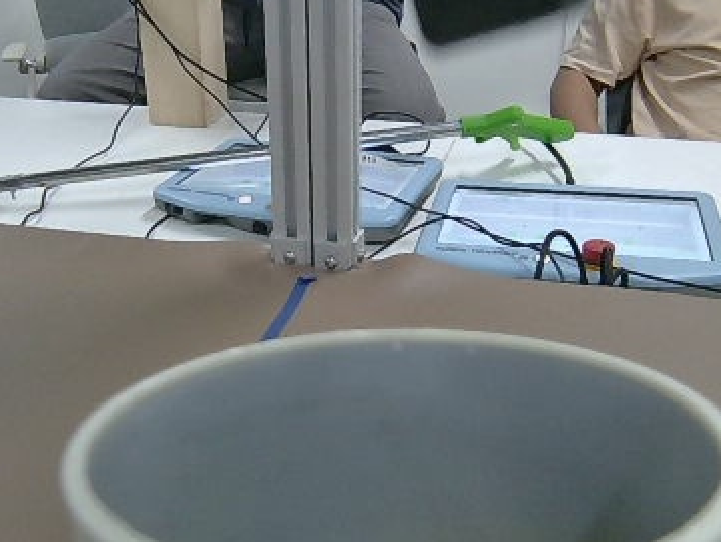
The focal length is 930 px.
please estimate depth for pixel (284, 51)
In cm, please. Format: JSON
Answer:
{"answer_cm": 63.4}
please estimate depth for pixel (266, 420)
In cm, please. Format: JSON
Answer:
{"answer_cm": 13.8}
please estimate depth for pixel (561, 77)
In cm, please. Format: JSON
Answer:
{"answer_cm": 169.8}
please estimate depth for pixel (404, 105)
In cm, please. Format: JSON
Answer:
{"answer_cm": 142.4}
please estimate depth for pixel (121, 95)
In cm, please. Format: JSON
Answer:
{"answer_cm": 156.5}
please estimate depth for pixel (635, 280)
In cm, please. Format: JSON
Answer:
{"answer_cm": 85.3}
